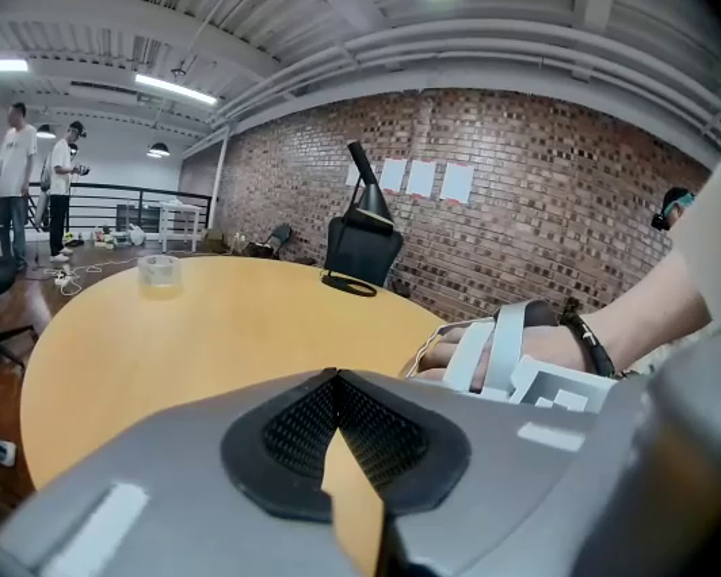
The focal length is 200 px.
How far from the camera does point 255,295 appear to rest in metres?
0.492

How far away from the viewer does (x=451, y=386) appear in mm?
141

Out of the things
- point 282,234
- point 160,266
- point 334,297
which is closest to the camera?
point 160,266

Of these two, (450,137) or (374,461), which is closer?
(374,461)

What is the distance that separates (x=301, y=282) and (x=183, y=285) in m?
0.373

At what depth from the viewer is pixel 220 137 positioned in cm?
316.2

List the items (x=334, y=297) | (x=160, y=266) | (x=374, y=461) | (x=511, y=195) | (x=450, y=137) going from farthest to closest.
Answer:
(x=450, y=137)
(x=511, y=195)
(x=334, y=297)
(x=160, y=266)
(x=374, y=461)

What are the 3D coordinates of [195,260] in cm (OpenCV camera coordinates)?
(-58.5, -9.2, 59.0)

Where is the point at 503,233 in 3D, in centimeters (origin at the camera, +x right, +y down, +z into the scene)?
(103.5, -37.4, 130.7)

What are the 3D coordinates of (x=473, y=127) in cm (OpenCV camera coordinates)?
(93.5, -124.0, 125.8)

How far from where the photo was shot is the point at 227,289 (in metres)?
0.477

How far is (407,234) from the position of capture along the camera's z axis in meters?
1.686

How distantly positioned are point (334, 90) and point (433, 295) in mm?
2613

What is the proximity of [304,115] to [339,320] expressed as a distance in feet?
9.684

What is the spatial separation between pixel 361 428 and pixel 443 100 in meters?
2.199

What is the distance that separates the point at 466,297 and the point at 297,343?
1463 millimetres

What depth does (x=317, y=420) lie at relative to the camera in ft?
0.291

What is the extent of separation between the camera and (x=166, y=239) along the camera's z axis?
2.482 m

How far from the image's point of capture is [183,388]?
189 mm

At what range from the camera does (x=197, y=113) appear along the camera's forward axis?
8.178 ft

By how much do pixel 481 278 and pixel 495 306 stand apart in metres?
0.232

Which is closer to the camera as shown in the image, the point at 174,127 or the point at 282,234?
the point at 282,234

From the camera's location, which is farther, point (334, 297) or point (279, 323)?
point (334, 297)
